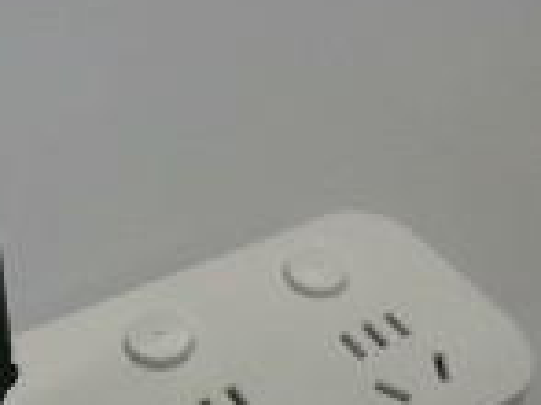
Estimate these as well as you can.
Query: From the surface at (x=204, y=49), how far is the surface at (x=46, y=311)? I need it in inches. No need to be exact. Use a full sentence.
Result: In the real scene, the surface at (x=204, y=49) and the surface at (x=46, y=311) are separated by 6 in, point to point.
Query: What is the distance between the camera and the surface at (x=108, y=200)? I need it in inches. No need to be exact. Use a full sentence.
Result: The estimated depth of the surface at (x=108, y=200) from the camera is 10 in.
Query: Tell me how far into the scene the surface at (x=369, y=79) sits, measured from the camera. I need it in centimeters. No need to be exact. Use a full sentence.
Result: Looking through the camera, the surface at (x=369, y=79) is about 33 cm away.
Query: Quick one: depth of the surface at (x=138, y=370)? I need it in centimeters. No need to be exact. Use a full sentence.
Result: From the lens, the surface at (x=138, y=370) is about 17 cm away.
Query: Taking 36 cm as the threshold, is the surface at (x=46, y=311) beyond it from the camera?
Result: No
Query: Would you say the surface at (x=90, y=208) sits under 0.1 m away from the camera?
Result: No
